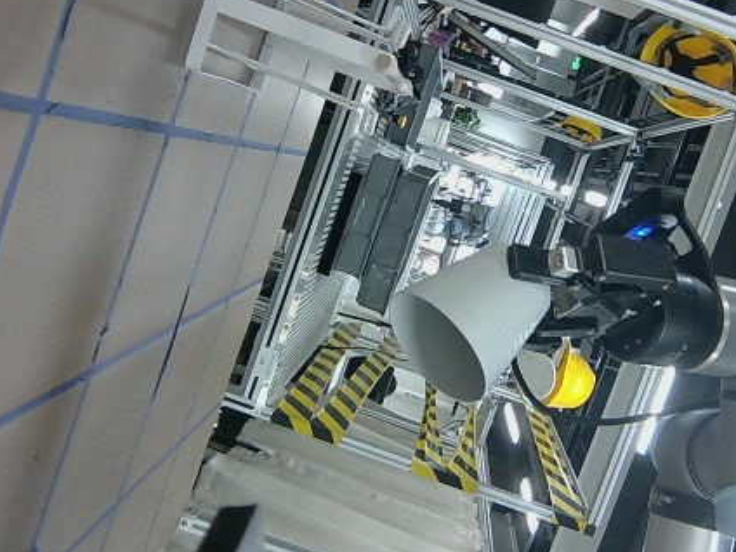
viewer distance to the spot at pixel (650, 348) (cm):
54.7
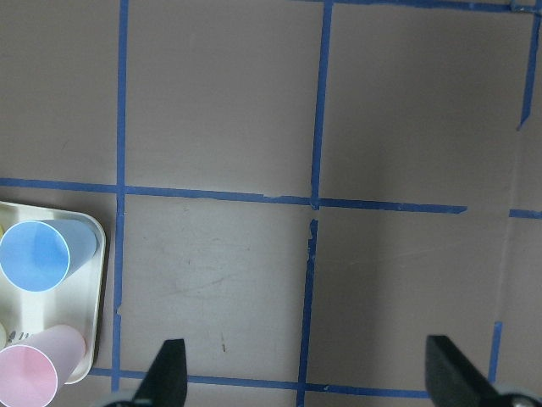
viewer distance to the spot at pixel (343, 153) (cm):
47.7
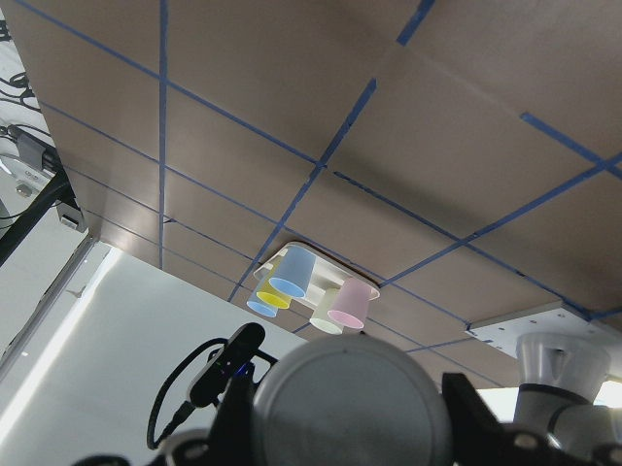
viewer distance to the spot at pixel (343, 126) (cm):
55.2
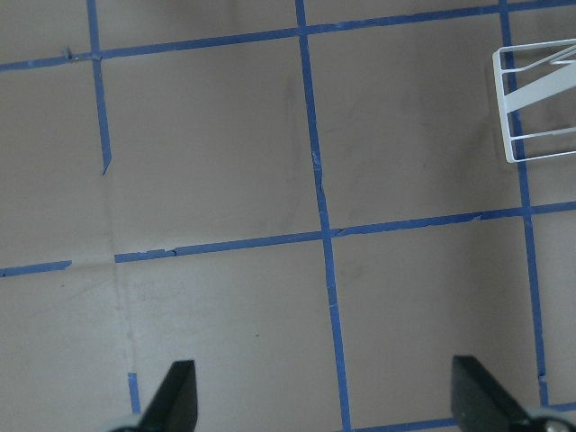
viewer distance to the spot at pixel (260, 148) (cm):
49.2
